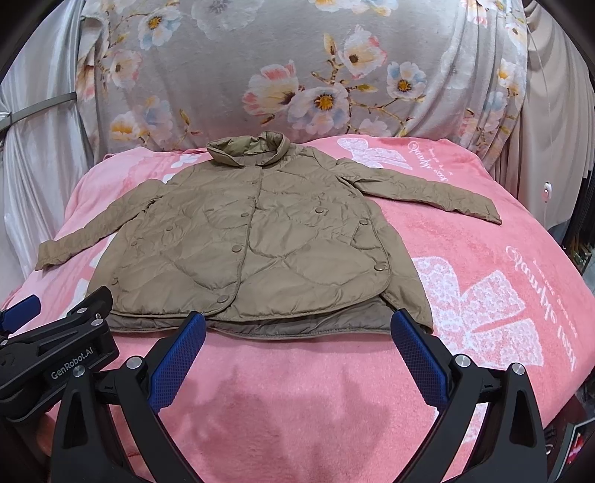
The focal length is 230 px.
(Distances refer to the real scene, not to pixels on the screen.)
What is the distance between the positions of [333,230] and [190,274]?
207mm

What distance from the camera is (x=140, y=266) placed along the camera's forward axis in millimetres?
281

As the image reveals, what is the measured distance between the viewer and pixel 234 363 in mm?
209

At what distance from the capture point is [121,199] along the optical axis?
474 millimetres

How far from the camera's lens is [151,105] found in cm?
55.8

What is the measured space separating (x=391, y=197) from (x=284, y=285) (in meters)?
0.33

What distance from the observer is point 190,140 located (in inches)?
27.96

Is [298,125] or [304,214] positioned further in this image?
[298,125]

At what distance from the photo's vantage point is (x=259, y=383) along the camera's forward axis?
0.634 ft

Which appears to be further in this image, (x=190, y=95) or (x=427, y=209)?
(x=190, y=95)

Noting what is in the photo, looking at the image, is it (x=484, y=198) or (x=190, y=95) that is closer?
(x=484, y=198)

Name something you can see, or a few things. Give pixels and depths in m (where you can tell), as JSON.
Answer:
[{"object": "cable", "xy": [546, 191]}, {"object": "pink blanket", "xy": [483, 297], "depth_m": 0.252}]

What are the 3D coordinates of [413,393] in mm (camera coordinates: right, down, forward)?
(113, 142, 174)

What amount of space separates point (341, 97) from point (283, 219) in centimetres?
57.5

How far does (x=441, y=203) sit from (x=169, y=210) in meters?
0.58

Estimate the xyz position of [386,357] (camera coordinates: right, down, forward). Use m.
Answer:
(0.090, 0.112, 0.209)

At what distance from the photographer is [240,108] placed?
24.27 inches

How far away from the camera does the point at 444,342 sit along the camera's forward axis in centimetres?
21.3
